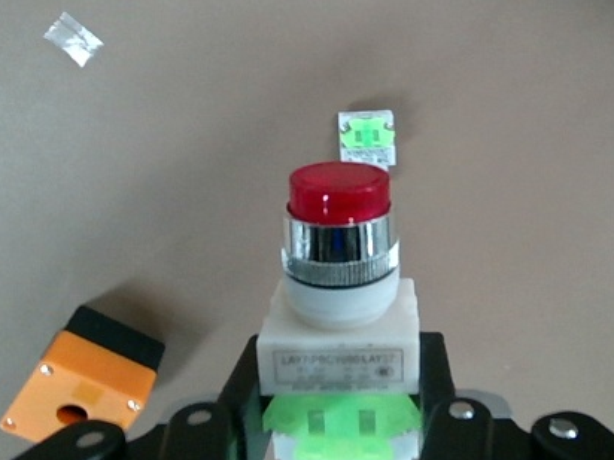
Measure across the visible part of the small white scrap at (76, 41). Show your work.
Real size ≈ 3.1 cm
Edges: (54, 23), (92, 55)
Size in pixels = √((92 − 54)² + (55 − 23)²) = 50 px
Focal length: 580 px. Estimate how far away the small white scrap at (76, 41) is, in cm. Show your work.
Distance = focal length × real size / size in pixels = 580 × 3.1 / 50 = 36.0 cm
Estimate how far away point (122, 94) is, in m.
0.393
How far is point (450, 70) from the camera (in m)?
0.411
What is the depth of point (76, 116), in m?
0.395
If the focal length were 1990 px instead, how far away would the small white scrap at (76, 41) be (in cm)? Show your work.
Distance = focal length × real size / size in pixels = 1990 × 3.1 / 50 = 123.4 cm
